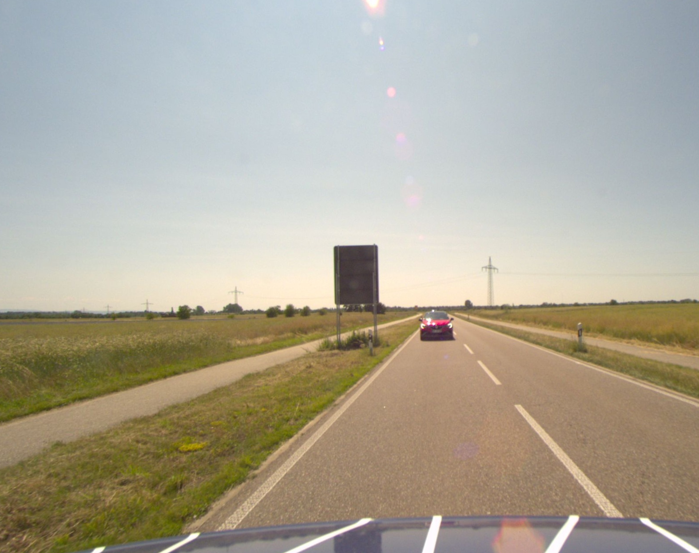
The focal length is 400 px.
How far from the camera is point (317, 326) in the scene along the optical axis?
37952mm

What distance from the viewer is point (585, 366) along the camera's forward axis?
1067 cm

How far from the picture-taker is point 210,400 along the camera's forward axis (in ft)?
32.0

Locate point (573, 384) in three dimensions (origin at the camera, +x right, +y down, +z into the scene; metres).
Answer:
(4.90, 2.33, 7.91)

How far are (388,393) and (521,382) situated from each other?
3107mm

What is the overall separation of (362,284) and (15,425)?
554 inches

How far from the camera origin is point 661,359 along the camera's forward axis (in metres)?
13.1

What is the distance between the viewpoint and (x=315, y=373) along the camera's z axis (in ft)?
40.1

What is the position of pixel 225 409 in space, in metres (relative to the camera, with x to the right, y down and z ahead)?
(-2.21, 2.51, 8.08)

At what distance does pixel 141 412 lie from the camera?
9432 mm

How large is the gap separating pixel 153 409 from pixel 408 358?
783cm

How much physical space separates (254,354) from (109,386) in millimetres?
7899

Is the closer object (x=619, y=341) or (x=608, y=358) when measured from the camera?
(x=608, y=358)

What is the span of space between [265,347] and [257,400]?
13.9 metres

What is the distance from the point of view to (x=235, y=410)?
316 inches

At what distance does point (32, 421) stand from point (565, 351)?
1485 cm

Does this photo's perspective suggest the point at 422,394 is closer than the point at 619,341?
Yes

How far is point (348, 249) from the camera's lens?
2141 centimetres

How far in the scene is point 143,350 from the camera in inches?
657

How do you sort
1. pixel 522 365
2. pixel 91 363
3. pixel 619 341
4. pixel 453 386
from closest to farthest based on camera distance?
1. pixel 453 386
2. pixel 522 365
3. pixel 91 363
4. pixel 619 341

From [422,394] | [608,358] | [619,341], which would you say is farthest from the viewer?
[619,341]

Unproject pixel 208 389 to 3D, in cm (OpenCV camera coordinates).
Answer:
(-361, 307, 1176)

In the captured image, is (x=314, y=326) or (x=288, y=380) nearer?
(x=288, y=380)
